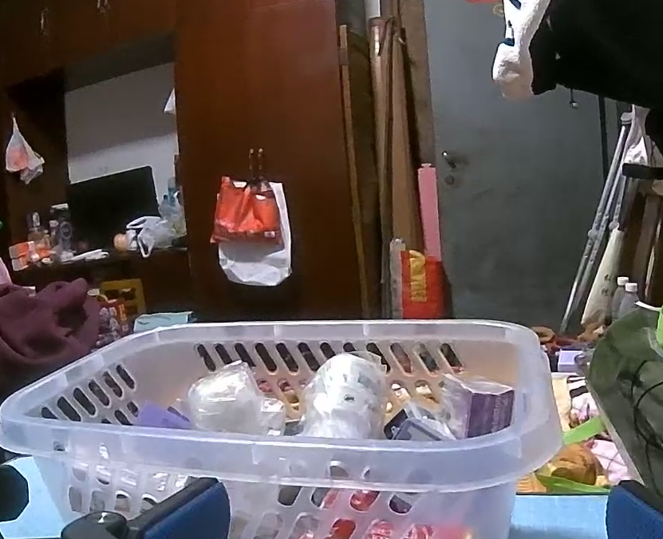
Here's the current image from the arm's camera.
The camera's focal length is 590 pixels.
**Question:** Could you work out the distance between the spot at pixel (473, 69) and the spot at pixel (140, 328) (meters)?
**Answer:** 1.92 m

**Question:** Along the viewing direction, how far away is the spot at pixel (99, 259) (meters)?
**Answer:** 2.90 m

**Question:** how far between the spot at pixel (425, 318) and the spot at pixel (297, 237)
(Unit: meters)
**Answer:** 0.67 m

